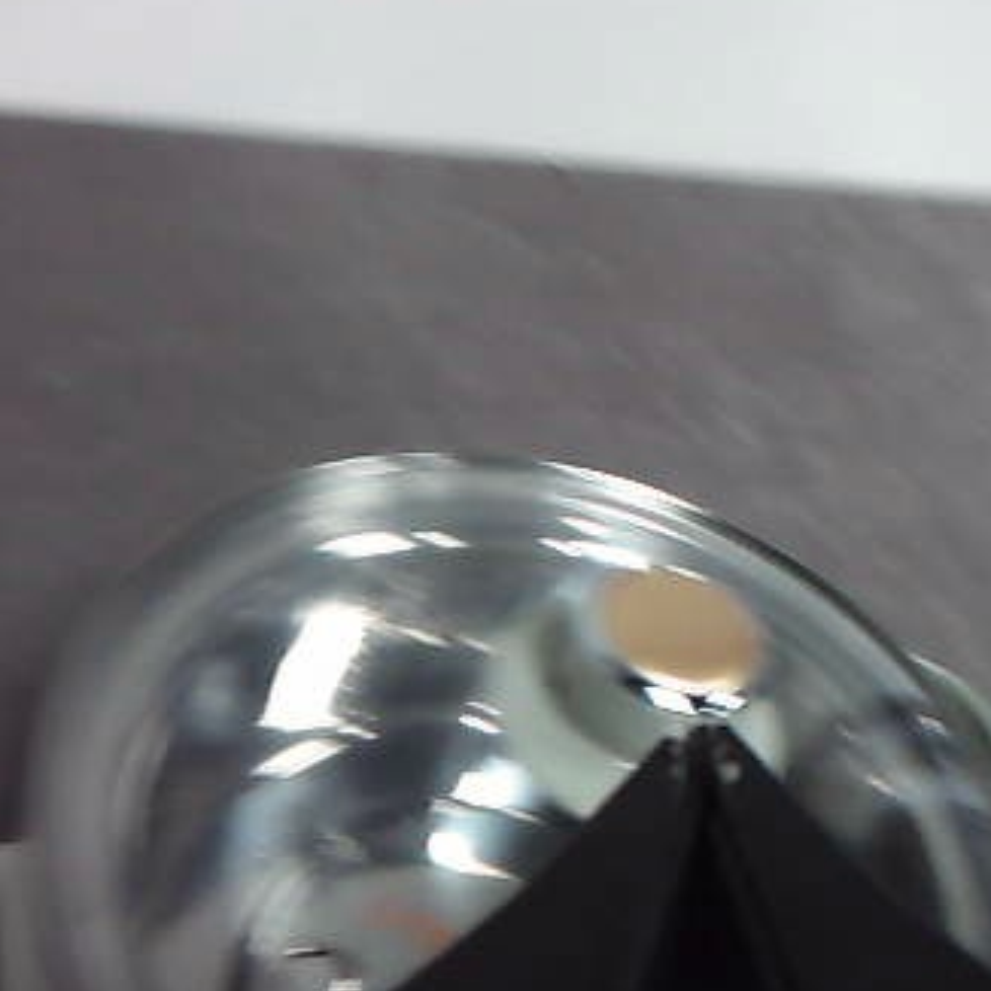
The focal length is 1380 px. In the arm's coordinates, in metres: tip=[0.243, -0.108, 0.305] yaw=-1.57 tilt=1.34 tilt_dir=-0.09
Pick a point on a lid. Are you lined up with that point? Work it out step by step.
Lid: pixel (421, 737)
Where the gripper would land if lowered straight down: below the image
Offset right in the image ≈ -0.014 m
Offset up in the image ≈ 0.183 m
Image right, in the arm's axes = (cos(yaw), sin(yaw)) = (cos(-1.57), sin(-1.57)) = (0.001, -1.000)
Image up, in the arm's axes = (-sin(yaw), cos(yaw)) = (1.000, 0.001)
Move = offset right · image right + offset up · image up = -0.014 · (0.001, -1.000) + 0.183 · (1.000, 0.001) = (0.183, 0.014) m
Target = tip + move = (0.243, -0.108) + (0.183, 0.014) = (0.426, -0.094) m
Distance to move = √(0.183² + 0.014²) = 0.184 m
Lined up (within 0.02 m)? 0.184 ≥ 0.02, so no
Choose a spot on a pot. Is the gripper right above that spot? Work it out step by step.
Pot: pixel (95, 870)
Where the gripper would land if lowered straight down: below the image
Offset right in the image ≈ -0.072 m
Offset up in the image ≈ 0.098 m
Image right, in the arm's axes = (cos(yaw), sin(yaw)) = (cos(-1.57), sin(-1.57)) = (0.001, -1.000)
Image up, in the arm's axes = (-sin(yaw), cos(yaw)) = (1.000, 0.001)
Move = offset right · image right + offset up · image up = -0.072 · (0.001, -1.000) + 0.098 · (1.000, 0.001) = (0.098, 0.072) m
Target = tip + move = (0.243, -0.108) + (0.098, 0.072) = (0.341, -0.036) m
Distance to move = √(0.098² + 0.072²) = 0.122 m
Lined up (within 0.02 m)? 0.122 ≥ 0.02, so no
